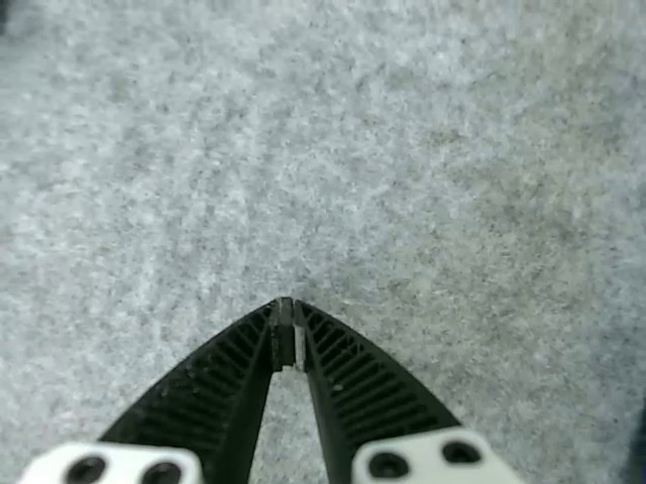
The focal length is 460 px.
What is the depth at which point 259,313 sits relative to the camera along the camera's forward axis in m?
0.119

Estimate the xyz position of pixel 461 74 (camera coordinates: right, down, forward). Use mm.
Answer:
(41, -45, 126)

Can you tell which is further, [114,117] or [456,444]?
[114,117]

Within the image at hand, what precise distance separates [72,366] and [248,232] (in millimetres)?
64

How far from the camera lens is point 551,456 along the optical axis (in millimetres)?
137

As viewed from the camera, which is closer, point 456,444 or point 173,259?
point 456,444

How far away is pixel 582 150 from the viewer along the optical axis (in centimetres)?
12.8

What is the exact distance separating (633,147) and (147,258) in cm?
13.9

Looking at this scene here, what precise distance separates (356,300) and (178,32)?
8.8 cm

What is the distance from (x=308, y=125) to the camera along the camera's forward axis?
0.416ft

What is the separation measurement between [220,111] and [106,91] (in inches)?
1.23

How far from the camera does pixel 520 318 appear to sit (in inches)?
5.22

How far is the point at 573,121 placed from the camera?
0.418 feet

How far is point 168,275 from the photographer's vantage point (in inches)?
5.14

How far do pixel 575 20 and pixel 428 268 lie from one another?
78 mm

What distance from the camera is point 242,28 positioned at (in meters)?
0.124

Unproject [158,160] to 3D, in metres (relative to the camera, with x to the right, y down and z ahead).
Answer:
(-0.042, -0.021, 0.127)

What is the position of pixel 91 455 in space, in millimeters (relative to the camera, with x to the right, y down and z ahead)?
(-35, 35, 73)

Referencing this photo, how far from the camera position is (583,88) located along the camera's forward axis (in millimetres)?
126
